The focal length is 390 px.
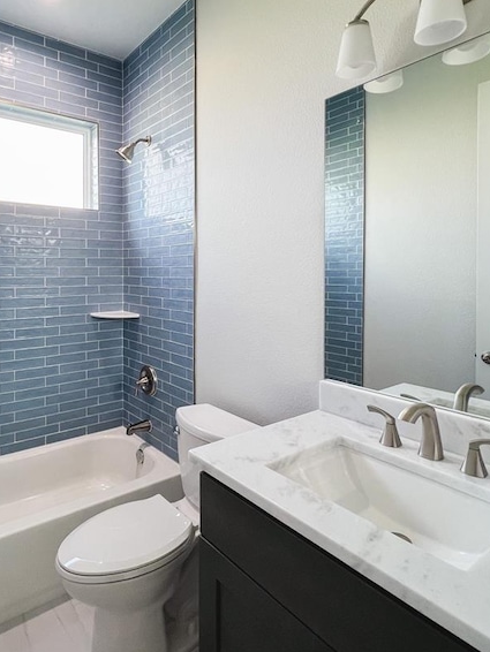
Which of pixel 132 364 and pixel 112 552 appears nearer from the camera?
pixel 112 552

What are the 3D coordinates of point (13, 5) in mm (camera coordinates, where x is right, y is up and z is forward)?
(-1203, 1671, 1763)

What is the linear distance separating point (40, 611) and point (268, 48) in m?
2.49

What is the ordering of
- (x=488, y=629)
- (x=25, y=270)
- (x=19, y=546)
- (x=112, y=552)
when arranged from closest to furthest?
(x=488, y=629) < (x=112, y=552) < (x=19, y=546) < (x=25, y=270)

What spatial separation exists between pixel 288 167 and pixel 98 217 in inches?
56.7

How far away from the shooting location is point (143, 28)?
80.7 inches

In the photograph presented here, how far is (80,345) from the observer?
94.2 inches

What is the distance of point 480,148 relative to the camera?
3.35ft

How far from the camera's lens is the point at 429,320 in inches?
46.2

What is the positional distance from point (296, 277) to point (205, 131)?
0.91 metres

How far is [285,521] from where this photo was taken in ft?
2.66

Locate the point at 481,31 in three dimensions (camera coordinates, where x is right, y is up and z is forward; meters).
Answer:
(0.59, 0.74, 0.99)

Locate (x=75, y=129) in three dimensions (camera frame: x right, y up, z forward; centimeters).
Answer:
(-110, 128, 232)

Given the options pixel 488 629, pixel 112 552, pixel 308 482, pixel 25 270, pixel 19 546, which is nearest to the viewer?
pixel 488 629

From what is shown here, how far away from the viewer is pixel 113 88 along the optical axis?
237 centimetres

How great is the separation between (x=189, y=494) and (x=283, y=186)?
1.27 m

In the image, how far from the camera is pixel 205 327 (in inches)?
76.0

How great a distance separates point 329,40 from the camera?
4.27ft

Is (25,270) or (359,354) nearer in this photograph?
(359,354)

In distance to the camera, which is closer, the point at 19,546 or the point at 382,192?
the point at 382,192

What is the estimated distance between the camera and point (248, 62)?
5.19 ft

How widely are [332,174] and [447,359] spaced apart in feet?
2.23

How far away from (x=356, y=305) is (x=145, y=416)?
157 cm
